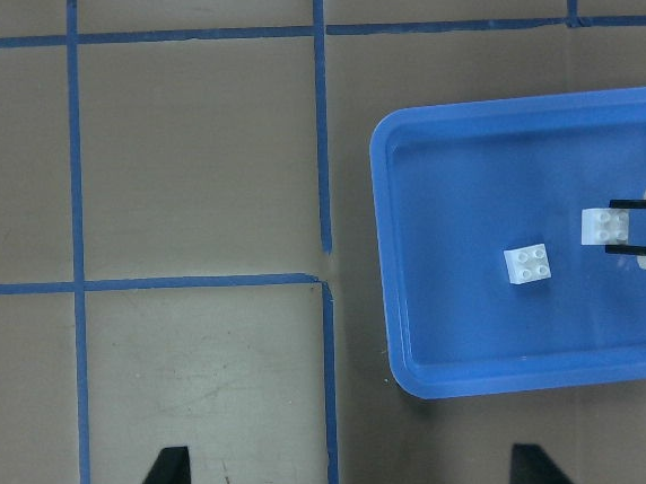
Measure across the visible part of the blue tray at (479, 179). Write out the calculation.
Real size ≈ 26.2 cm
Edge pixels: (518, 99), (544, 387)
Size in the image = sqrt((544 - 518)^2 + (387 - 99)^2) = 289 px
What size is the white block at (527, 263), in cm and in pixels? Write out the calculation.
Real size ≈ 3.6 cm
Edge pixels: (507, 268), (547, 260)
Size in the image = sqrt((547 - 507)^2 + (268 - 260)^2) = 41 px
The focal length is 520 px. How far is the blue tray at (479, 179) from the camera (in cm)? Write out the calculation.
Distance = focal length * real size / size in the image = 520 * 26.2 / 289 = 47.1 cm
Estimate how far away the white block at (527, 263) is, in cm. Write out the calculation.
Distance = focal length * real size / size in the image = 520 * 3.6 / 41 = 45.7 cm
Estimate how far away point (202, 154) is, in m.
0.51
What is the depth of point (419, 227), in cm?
50.8
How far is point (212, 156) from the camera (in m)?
0.51
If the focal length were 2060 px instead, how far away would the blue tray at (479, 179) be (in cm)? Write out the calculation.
Distance = focal length * real size / size in the image = 2060 * 26.2 / 289 = 186.8 cm
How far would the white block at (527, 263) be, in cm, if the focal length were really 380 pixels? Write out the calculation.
Distance = focal length * real size / size in the image = 380 * 3.6 / 41 = 33.4 cm
